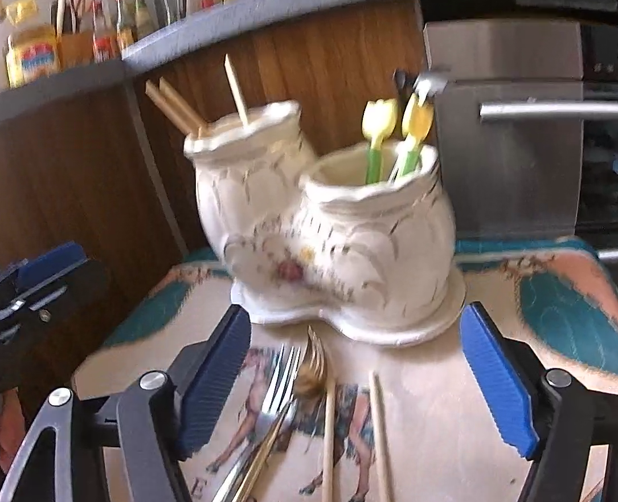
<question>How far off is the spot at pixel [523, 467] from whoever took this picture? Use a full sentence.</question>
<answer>The z-distance from the camera to the spot at pixel [523, 467] is 12.6 centimeters.</answer>
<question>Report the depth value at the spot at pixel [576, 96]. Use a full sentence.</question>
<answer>In this image, the depth of the spot at pixel [576, 96] is roughly 30.8 centimeters.</answer>
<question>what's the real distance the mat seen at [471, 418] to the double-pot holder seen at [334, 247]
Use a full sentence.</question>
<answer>Going straight from the mat seen at [471, 418] to the double-pot holder seen at [334, 247] covers 12.4 centimeters.</answer>
